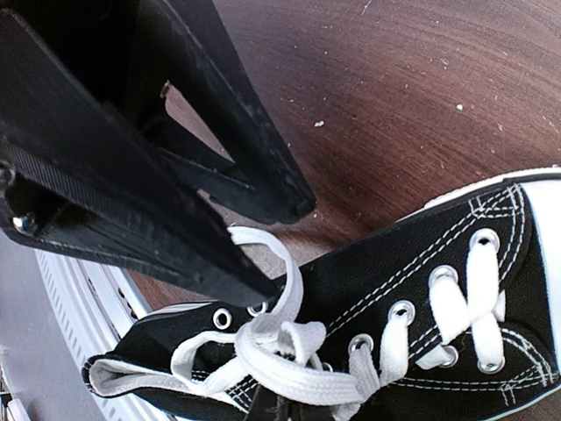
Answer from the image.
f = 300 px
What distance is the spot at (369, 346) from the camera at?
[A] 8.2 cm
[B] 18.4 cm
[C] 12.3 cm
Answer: A
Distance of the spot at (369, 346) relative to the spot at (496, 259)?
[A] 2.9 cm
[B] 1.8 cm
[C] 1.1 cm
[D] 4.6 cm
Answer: D
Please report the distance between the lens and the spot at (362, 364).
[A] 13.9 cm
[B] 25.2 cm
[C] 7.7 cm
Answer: C
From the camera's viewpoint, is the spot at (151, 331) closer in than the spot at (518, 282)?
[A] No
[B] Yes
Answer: A
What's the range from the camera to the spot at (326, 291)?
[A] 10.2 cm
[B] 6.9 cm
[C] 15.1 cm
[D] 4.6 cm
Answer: A
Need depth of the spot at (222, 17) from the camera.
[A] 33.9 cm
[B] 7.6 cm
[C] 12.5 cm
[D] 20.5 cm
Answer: D
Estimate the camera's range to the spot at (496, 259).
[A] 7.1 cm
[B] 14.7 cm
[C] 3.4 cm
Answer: A
